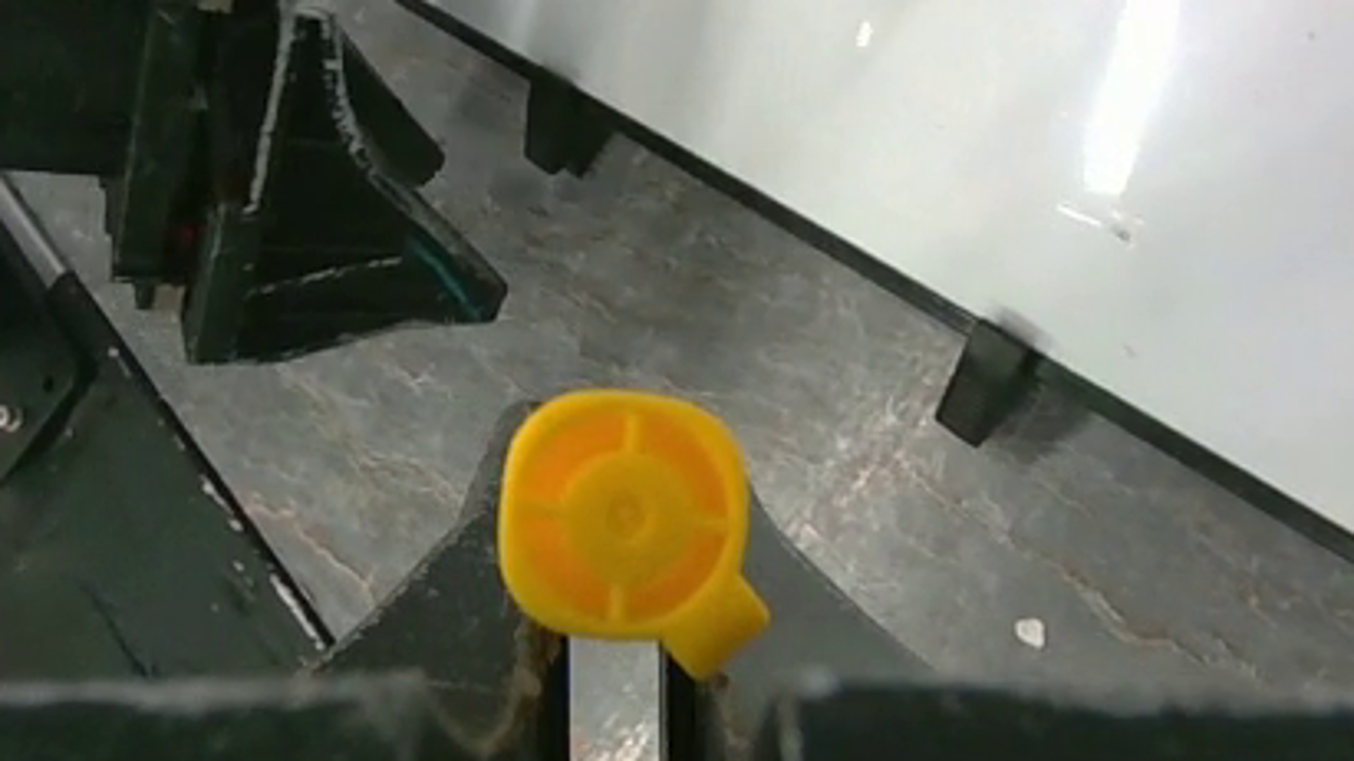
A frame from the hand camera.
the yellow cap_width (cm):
1.6
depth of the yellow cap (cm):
8.4
